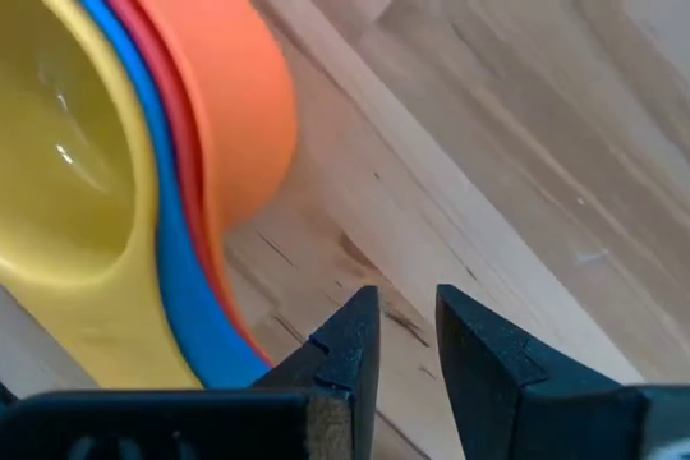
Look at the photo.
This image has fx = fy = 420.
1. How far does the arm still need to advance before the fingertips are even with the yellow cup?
about 0.015 m
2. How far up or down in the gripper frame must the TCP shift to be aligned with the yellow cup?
0.030 m up
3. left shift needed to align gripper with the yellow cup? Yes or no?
yes
